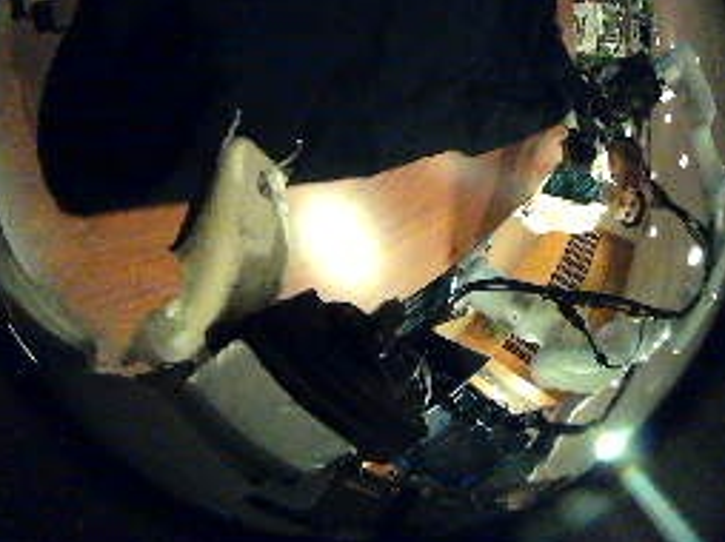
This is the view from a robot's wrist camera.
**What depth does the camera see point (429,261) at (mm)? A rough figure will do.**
approx. 246 millimetres

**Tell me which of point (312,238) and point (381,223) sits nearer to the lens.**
point (312,238)

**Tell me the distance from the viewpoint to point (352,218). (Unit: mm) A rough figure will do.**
approx. 146 millimetres

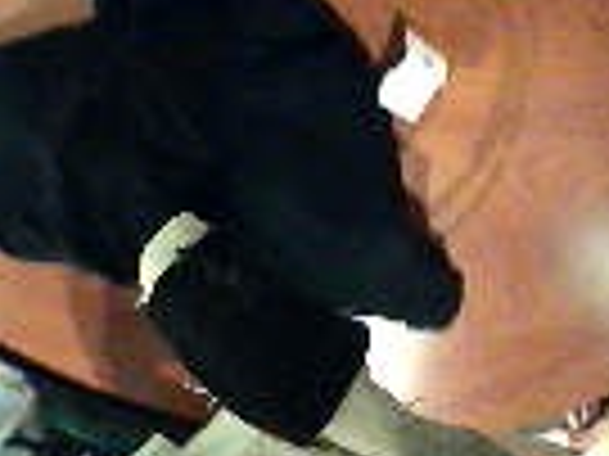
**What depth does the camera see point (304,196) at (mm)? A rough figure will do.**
approx. 209 millimetres

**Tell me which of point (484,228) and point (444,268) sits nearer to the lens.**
point (444,268)

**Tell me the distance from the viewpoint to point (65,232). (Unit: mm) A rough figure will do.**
approx. 258 millimetres

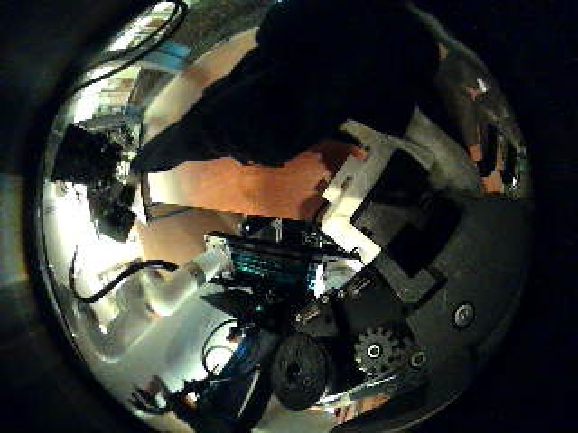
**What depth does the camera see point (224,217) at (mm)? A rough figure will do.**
approx. 1427 millimetres

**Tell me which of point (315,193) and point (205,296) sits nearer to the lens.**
point (315,193)

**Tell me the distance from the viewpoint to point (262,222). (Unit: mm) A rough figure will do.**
approx. 606 millimetres

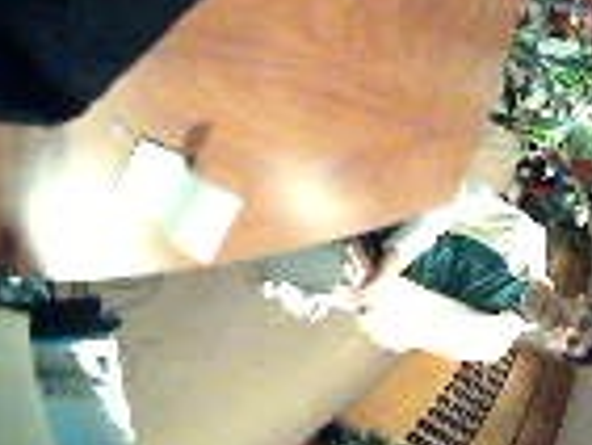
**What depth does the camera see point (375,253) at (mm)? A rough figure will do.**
approx. 789 millimetres

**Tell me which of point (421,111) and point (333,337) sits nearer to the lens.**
point (421,111)

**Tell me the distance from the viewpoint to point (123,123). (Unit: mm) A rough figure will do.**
approx. 126 millimetres

